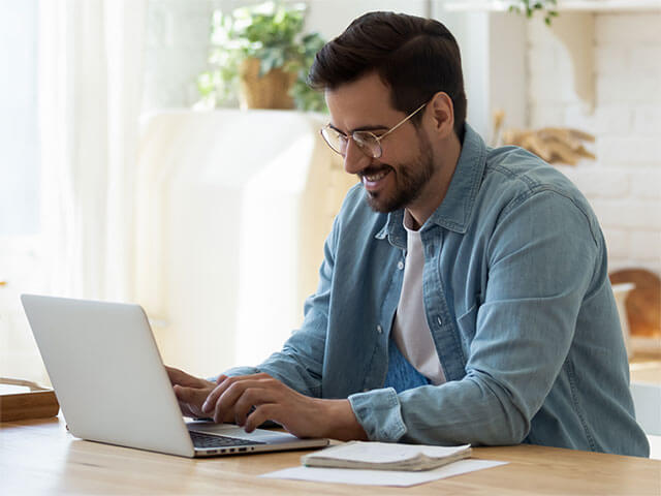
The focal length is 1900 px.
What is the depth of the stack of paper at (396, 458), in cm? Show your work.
Edge pixels: (313, 453), (467, 458)
Actual size ≈ 21.3 cm
Size in pixels = √((467 − 313)² + (458 − 453)²) = 154 px
Distance = focal length × actual size / size in pixels = 1900 × 21.3 / 154 = 262.8 cm
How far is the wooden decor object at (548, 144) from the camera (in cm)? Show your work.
Edge pixels: (501, 141), (591, 151)
Actual size ≈ 25.1 cm
Size in pixels = √((591 − 501)² + (151 − 141)²) = 91 px
Distance = focal length × actual size / size in pixels = 1900 × 25.1 / 91 = 524.1 cm
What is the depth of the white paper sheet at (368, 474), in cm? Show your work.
Edge pixels: (260, 476), (503, 465)
Actual size ≈ 32.8 cm
Size in pixels = √((503 − 260)² + (476 − 465)²) = 243 px
Distance = focal length × actual size / size in pixels = 1900 × 32.8 / 243 = 256.5 cm
